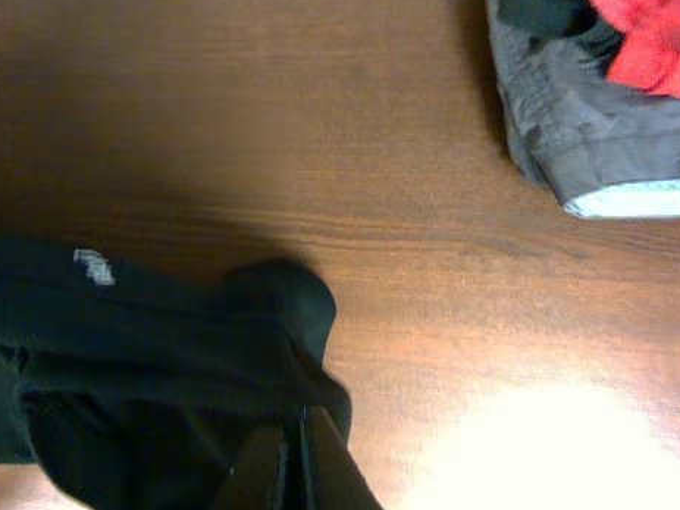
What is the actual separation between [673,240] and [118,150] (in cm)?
49.8

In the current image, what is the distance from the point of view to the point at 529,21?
36.2 centimetres

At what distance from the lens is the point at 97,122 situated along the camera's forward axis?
44.9 cm

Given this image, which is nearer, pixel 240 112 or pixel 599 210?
pixel 599 210

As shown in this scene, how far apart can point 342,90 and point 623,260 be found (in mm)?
279

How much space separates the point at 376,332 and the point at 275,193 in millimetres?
156

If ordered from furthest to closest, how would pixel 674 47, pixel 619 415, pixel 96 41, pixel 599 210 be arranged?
pixel 96 41, pixel 619 415, pixel 599 210, pixel 674 47

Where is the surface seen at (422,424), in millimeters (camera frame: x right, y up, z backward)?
(70, -147, -422)

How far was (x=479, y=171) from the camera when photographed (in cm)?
42.7

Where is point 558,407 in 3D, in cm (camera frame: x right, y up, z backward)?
(18.2, -12.8, -41.7)

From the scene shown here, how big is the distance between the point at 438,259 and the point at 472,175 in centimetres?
7.8

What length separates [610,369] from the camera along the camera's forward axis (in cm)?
41.5

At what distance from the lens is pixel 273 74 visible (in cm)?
44.1

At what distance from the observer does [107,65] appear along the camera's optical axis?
1.481 ft

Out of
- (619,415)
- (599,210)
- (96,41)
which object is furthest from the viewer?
(96,41)

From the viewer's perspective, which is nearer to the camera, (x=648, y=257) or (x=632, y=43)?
(x=632, y=43)

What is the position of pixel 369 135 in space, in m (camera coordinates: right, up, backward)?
(0.025, 0.107, -0.434)

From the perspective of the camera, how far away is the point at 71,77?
45.3cm

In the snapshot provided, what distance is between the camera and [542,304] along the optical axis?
420mm

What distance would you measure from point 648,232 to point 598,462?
194 mm

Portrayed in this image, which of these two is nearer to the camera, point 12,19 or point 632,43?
point 632,43

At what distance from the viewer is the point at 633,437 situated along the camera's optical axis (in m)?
0.413

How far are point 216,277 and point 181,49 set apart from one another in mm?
224
